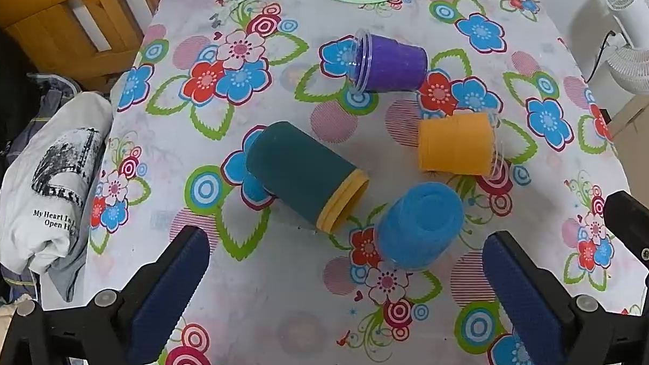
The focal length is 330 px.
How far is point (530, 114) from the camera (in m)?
0.393
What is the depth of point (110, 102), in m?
0.595
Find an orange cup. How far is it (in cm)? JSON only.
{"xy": [458, 143], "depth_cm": 30.1}
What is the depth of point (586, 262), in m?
0.292
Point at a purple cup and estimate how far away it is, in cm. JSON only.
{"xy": [383, 66], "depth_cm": 35.0}
